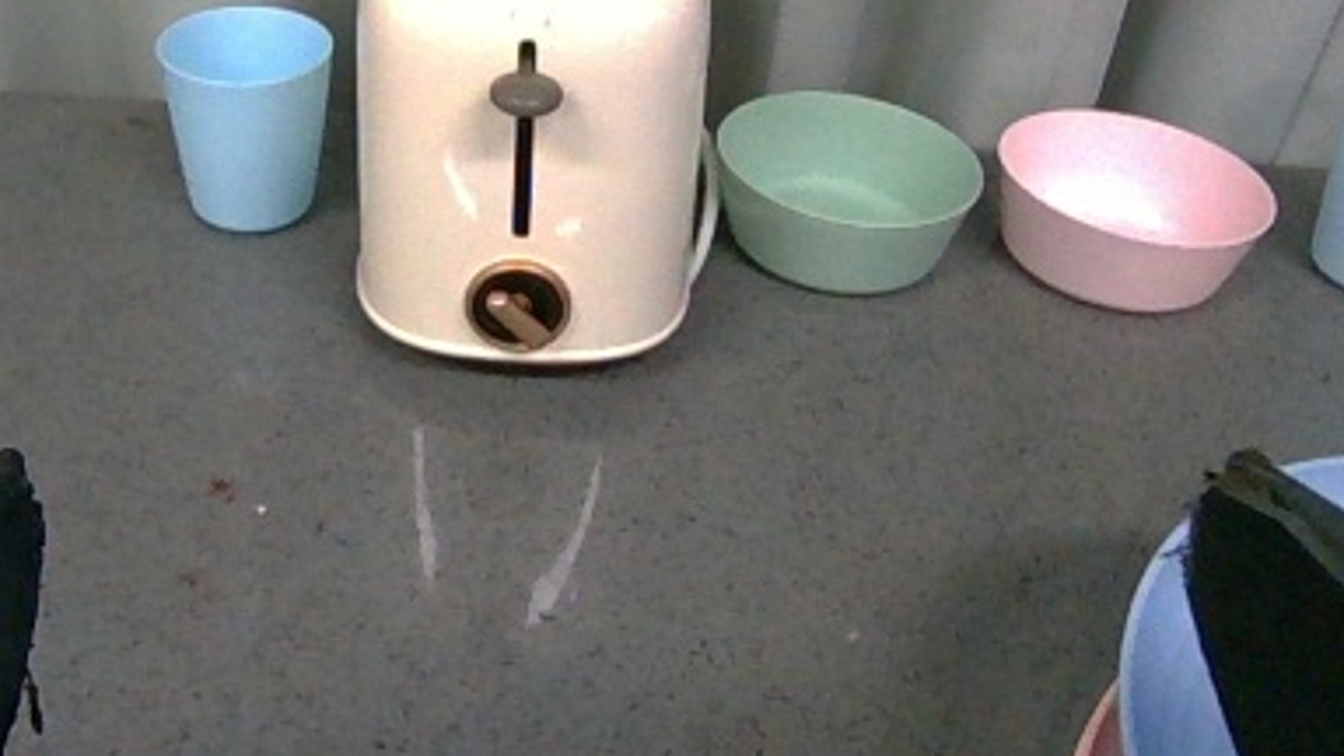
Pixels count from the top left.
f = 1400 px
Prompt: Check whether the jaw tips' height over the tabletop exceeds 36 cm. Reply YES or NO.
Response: NO

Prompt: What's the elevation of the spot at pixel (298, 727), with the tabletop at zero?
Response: 0.0 cm

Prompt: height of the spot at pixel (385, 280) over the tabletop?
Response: 4.1 cm

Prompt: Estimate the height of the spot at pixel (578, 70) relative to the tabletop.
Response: 14.3 cm

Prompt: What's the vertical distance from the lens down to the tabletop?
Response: 35.0 cm

